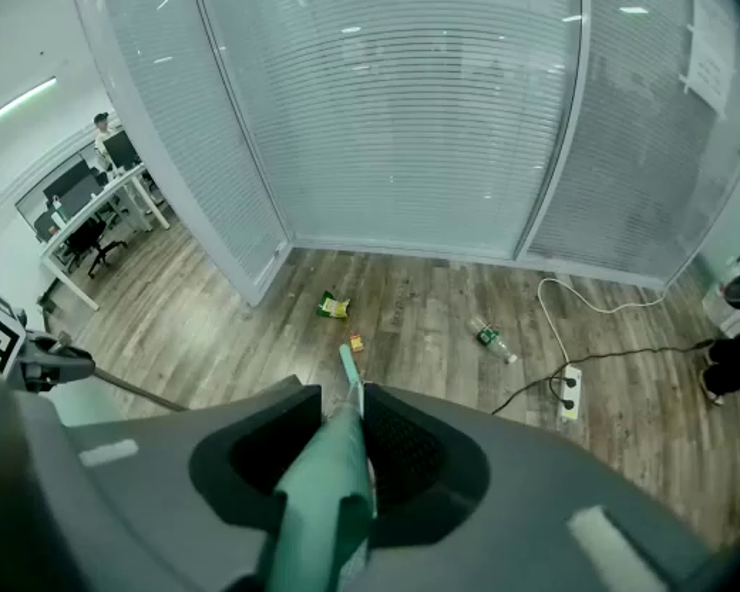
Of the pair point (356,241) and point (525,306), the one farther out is point (356,241).
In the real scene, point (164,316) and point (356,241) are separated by 127 centimetres, point to point.
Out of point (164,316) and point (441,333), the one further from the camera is point (164,316).
